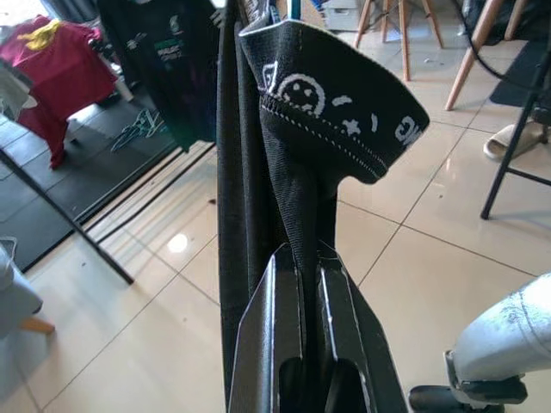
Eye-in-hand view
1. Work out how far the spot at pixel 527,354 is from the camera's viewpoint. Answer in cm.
38.0 centimetres or so.
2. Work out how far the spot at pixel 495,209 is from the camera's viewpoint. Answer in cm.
106.0 centimetres or so.
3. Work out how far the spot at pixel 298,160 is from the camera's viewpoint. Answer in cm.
9.4 centimetres or so.
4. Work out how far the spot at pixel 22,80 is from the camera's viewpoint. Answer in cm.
91.8 centimetres or so.
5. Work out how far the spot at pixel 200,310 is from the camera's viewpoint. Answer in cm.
105.2 centimetres or so.
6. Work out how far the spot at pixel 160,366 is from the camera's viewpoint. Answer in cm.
96.3 centimetres or so.
